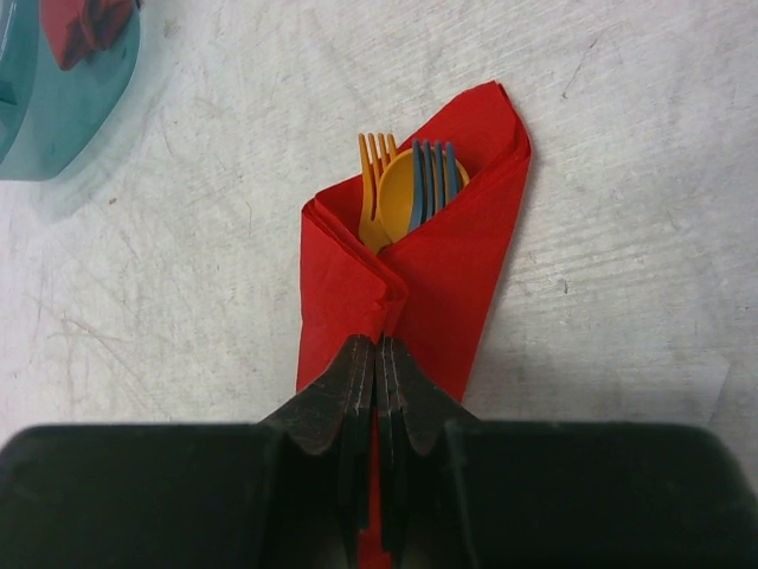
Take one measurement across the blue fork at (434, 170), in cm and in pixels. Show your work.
True size ≈ 2.7 cm
Opposite edges: (433, 215), (436, 142)
Size in the image = √((436 - 433)² + (215 - 142)²) = 73 px
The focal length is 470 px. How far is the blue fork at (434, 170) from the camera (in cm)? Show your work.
Depth = focal length · true size / size in the image = 470 · 2.7 / 73 = 17.4 cm
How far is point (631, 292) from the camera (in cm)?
15.2
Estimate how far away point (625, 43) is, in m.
0.155
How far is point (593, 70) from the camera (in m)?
0.160
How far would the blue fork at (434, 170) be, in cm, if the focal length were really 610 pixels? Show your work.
Depth = focal length · true size / size in the image = 610 · 2.7 / 73 = 22.6 cm
